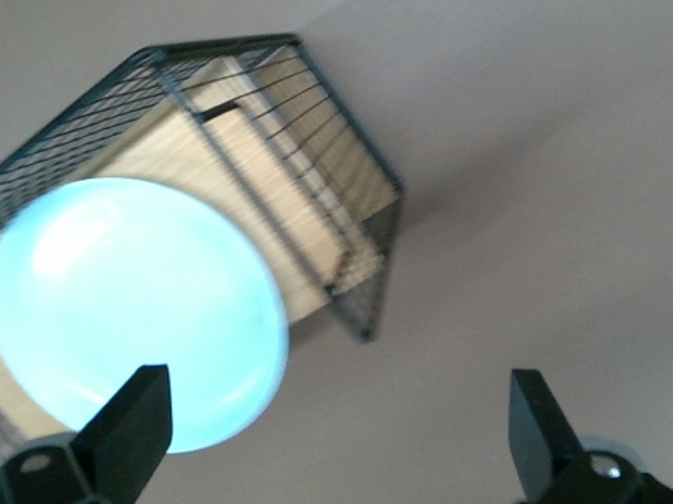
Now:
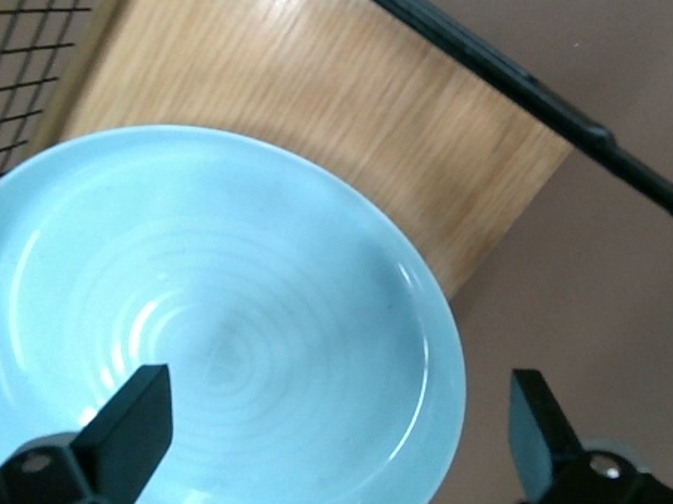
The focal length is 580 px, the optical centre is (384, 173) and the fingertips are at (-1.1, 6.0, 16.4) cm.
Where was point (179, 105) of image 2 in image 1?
[147, 173]
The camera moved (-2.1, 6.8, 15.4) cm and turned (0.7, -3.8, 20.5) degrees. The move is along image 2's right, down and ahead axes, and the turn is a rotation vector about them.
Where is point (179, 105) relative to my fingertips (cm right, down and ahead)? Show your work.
Match in image 1: (147, 173)
Lens distortion: small
Corrected for the turn = (147, 173) rotated by (-0.7, 3.8, -20.5) degrees = (206, 254)
Disparity in y = 254 - 105 = 149 px
Pixels from centre = 254 - 173 = 81 px
Depth = (focal length * move down - pixels from centre * move ahead) / disparity = (580 * 6.8 - 81 * 15.4) / 149 = (3944 - 1247.4) / 149 = 2696.6 / 149 = 18.1 cm
Right of the camera = (x - centre x) * depth / focal length = (179 - 384) * 18.1 / 580 = -6.4 cm
Down from the camera = (y - centre y) * depth / focal length = (105 - 173) * 18.1 / 580 = -2.1 cm
Offset = (right, down, depth) - fingertips = (-6.4, -2.1, 18.1) - (-1.1, 6.0, 16.4) = (-5.3, -8.1, 1.7) cm
Between the fingers? no
